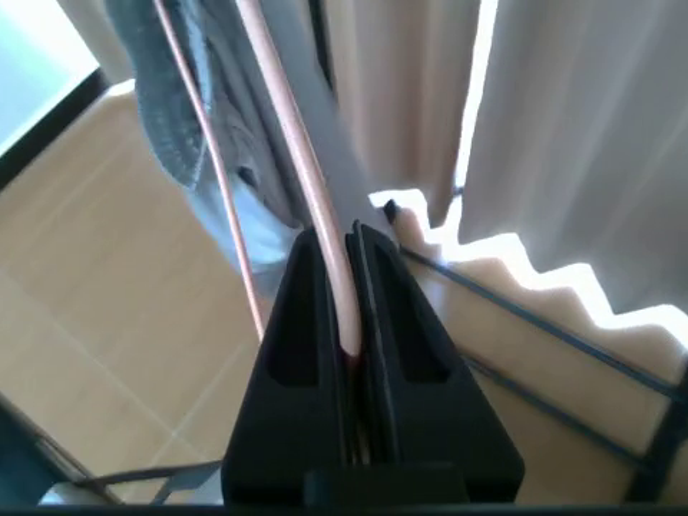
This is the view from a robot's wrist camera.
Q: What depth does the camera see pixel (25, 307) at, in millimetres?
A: 1227 mm.
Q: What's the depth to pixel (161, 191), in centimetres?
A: The camera is 134.7 cm from pixel (161, 191).
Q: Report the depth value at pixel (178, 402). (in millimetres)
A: Depth: 1076 mm.
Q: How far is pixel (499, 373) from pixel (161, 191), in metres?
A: About 1.028 m.
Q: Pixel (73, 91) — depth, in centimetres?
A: Roughly 149.7 cm.
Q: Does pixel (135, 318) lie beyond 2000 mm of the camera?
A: no
